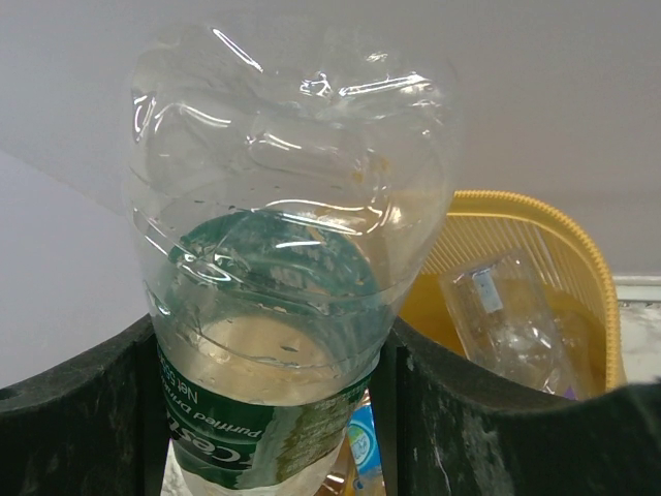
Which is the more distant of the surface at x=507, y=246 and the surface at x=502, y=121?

The surface at x=502, y=121.

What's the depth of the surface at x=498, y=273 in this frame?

~30.4 cm.

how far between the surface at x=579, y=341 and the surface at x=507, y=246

~8.3 cm.

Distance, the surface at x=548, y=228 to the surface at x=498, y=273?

~5.8 cm.

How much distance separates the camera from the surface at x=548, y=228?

~25.3 cm.

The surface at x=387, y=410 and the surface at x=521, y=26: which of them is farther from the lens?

The surface at x=521, y=26.

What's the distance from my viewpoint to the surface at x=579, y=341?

~31.0 cm.

